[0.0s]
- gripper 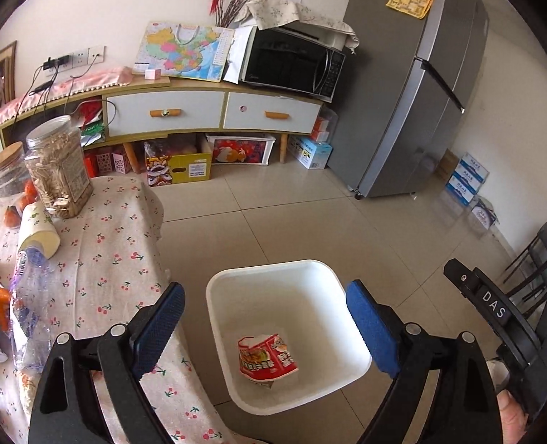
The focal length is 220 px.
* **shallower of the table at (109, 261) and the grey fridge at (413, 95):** table
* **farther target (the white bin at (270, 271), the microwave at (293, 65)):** microwave
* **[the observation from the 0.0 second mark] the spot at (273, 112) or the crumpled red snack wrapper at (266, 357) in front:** crumpled red snack wrapper at (266, 357)
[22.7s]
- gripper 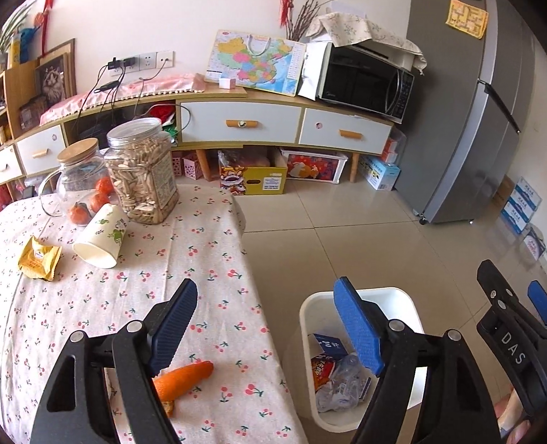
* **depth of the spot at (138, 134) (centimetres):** 23
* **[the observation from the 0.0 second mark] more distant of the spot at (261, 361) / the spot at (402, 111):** spot at (402, 111)
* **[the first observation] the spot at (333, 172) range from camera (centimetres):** 128
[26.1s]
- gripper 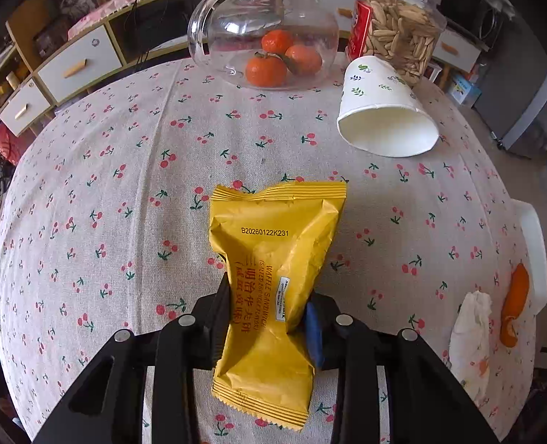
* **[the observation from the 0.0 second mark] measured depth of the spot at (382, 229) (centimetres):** 100
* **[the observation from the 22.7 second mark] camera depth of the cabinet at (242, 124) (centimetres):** 79
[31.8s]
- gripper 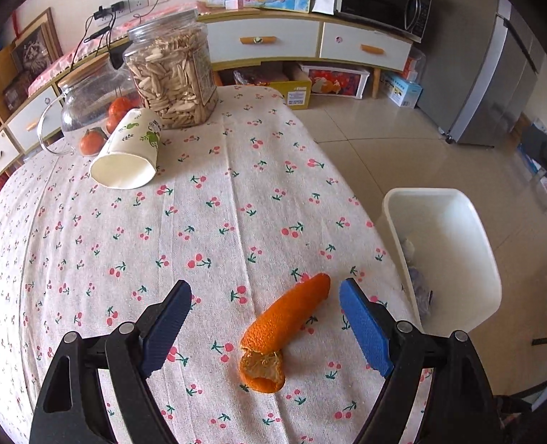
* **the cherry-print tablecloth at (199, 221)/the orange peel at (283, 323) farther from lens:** cherry-print tablecloth
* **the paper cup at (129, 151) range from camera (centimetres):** 16
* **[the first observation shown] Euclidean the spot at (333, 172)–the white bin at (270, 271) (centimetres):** 106
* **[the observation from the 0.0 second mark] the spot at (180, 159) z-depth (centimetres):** 79
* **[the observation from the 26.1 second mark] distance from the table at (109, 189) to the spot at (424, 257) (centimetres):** 25
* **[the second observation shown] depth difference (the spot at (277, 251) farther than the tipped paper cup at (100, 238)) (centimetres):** 51
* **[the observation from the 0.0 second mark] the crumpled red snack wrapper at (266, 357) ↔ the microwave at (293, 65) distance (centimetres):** 98
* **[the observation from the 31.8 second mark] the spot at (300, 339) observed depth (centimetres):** 14
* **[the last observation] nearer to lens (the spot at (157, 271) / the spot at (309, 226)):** spot at (157, 271)
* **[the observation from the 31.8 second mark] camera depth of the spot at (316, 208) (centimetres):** 19
